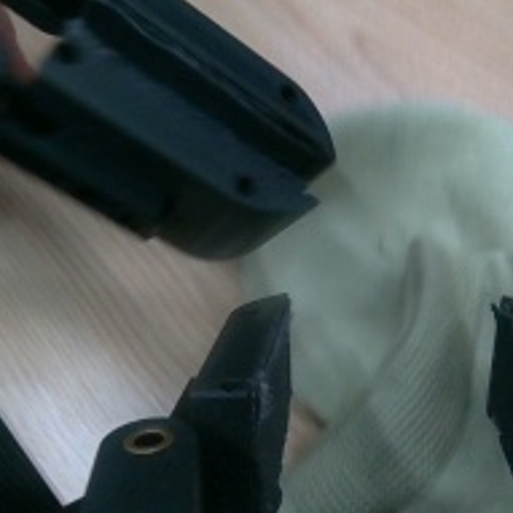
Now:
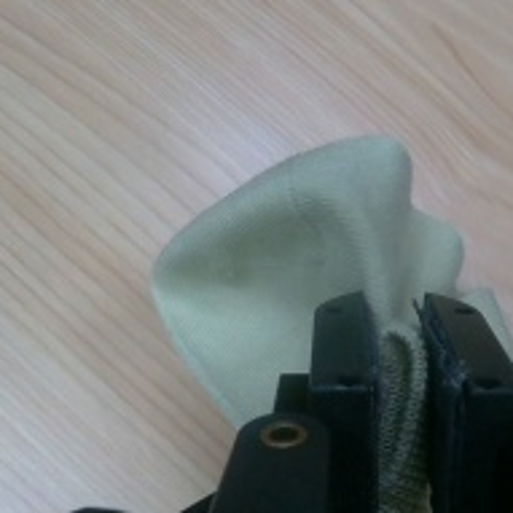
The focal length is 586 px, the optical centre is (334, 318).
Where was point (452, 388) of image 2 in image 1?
on the gripper
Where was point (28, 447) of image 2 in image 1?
[501, 29]
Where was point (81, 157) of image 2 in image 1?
out of view
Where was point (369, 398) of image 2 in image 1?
on the gripper
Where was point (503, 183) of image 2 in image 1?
out of view
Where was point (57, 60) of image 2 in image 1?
out of view
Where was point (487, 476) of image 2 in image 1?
on the gripper
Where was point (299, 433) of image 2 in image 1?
on the gripper
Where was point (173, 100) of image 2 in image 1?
out of view
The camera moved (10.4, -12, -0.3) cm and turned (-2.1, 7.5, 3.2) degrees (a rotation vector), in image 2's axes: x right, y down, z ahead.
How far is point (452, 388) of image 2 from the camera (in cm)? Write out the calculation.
In image 1: it moves with the camera, so can't triangulate
Estimated depth ≈ 7.9 cm
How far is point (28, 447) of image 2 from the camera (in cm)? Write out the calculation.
In image 1: (501, 29)
Lens distortion: small
Without the rotation = (501, 29) rotated by (2.1, -7.5, -3.2) degrees = (406, 3)
Disparity in y = 3 - 447 = -444 px
Pixels from centre = 3 - 318 = -315 px
Depth = (focal length · move down - pixels from centre · move ahead) / disparity = (586 · (-12) - (-315) · (-0.3)) / (-444) = (-7032 - 94.5) / (-444) = -7126.5 / (-444) = 16.1 cm
